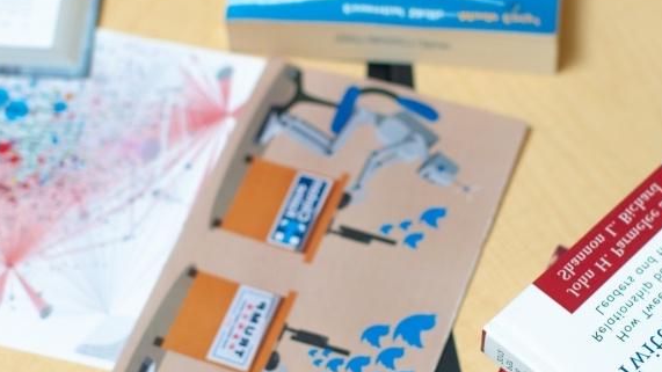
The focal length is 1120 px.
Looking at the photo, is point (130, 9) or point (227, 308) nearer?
point (227, 308)

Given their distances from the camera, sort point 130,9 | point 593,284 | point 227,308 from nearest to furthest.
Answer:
1. point 593,284
2. point 227,308
3. point 130,9

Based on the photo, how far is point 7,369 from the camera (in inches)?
30.1

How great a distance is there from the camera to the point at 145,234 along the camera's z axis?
80cm

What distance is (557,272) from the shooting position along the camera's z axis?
0.64 meters

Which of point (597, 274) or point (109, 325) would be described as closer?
point (597, 274)

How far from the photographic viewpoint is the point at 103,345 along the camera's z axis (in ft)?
2.50

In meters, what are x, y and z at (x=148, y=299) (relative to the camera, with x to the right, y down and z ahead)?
(-0.12, 0.08, 0.77)

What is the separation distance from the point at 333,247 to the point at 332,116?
0.36 feet

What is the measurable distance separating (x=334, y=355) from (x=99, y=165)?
23cm

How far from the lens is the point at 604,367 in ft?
2.02

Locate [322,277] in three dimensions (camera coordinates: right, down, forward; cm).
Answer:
(-1, 6, 77)

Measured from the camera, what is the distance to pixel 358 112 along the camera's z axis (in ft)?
2.76

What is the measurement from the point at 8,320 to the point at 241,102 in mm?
230

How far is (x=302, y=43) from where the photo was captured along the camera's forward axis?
869 mm

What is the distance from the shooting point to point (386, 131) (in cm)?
83

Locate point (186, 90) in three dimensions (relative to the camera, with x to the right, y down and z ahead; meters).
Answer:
(-0.11, -0.07, 0.87)

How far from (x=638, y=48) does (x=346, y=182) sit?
10.2 inches

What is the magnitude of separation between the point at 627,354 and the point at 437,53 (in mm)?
327

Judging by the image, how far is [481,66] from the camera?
34.2 inches

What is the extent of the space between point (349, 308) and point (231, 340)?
0.27 ft

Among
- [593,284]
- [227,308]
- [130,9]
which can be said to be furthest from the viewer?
[130,9]

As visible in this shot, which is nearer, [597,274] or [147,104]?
[597,274]
